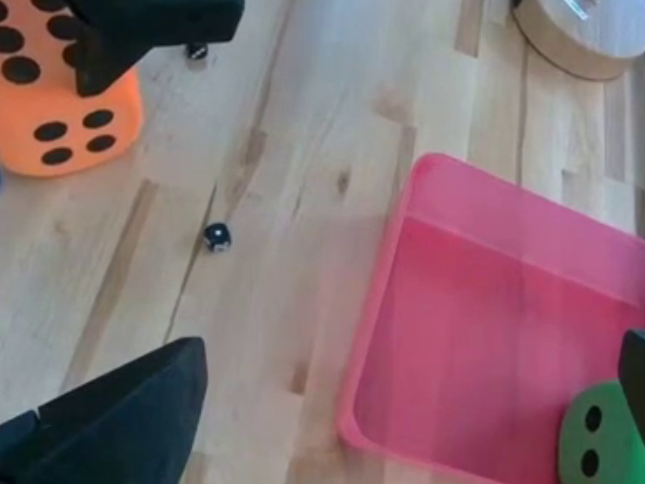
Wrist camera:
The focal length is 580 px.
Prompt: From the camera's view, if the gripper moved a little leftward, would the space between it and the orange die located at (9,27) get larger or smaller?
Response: smaller

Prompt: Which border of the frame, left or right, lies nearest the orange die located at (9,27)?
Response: left

